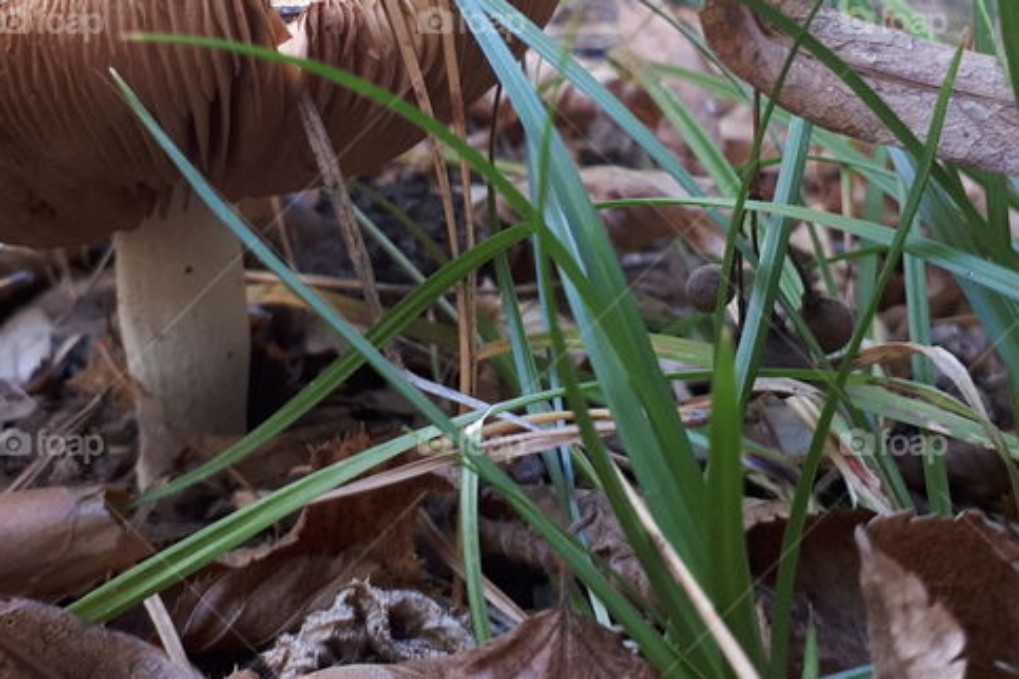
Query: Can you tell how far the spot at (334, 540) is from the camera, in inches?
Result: 6.6 inches
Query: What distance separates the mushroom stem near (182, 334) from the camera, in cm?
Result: 20.6 centimeters
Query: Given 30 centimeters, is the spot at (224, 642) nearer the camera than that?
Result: yes
